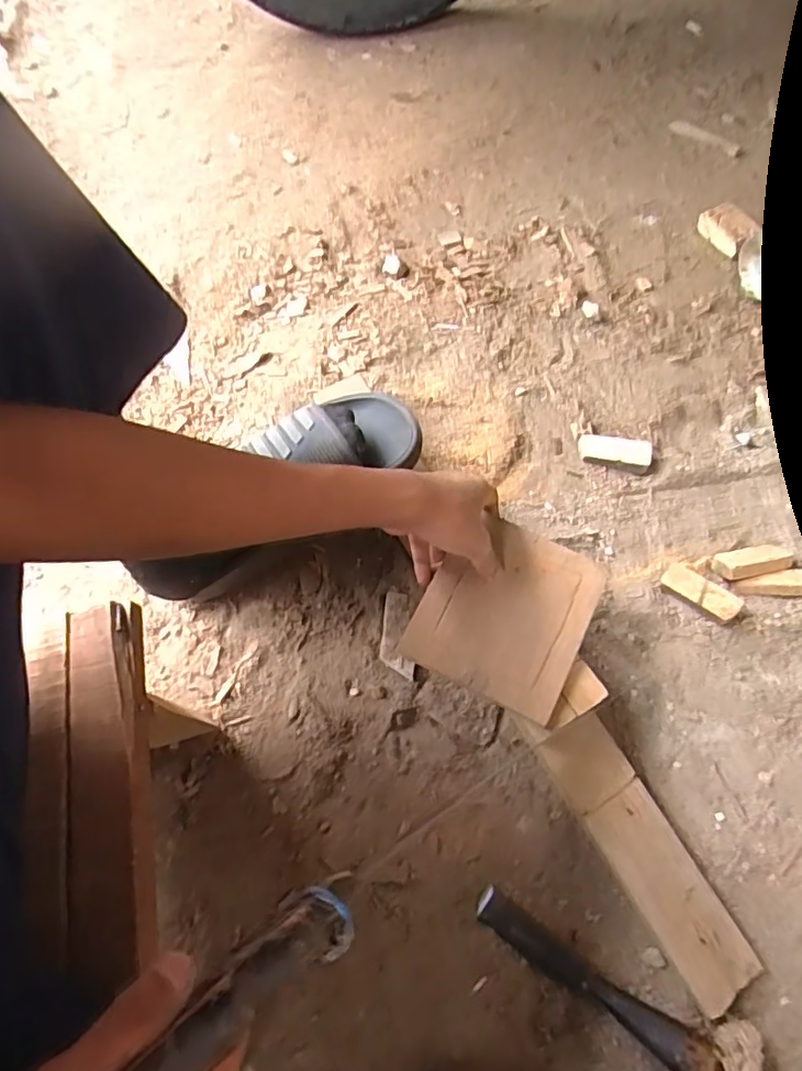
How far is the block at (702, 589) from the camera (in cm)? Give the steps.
Edge pixels: (666, 570), (739, 616)
Actual size ≈ 8.1 cm
Size in pixels = √((739 − 666)² + (616 − 570)²) = 86 px
Focal length ≈ 620 px
Distance from the camera = focal length × actual size / size in pixels = 620 × 8.1 / 86 = 58.4 cm
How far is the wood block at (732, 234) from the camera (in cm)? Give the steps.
Edge pixels: (718, 205), (759, 242)
Actual size ≈ 7.0 cm
Size in pixels = √((759 − 718)² + (242 − 205)²) = 55 px
Distance from the camera = focal length × actual size / size in pixels = 620 × 7.0 / 55 = 78.9 cm
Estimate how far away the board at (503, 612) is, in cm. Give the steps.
Edge pixels: (555, 542), (478, 695)
Actual size ≈ 13.4 cm
Size in pixels = √((555 − 478)² + (695 − 542)²) = 171 px
Distance from the camera = focal length × actual size / size in pixels = 620 × 13.4 / 171 = 48.6 cm
